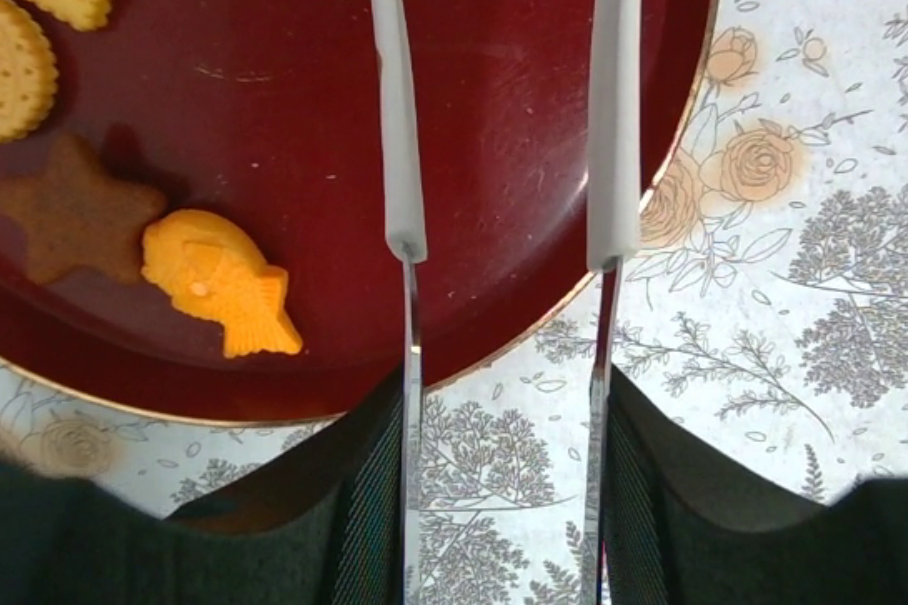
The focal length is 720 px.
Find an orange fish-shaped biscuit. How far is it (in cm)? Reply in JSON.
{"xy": [207, 267], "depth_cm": 23.7}
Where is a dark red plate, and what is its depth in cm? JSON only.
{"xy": [215, 92], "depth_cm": 23.9}
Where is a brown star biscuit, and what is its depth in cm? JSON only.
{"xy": [84, 212], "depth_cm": 22.9}
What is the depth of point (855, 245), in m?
0.270
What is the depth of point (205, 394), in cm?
25.4
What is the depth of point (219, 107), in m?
0.241
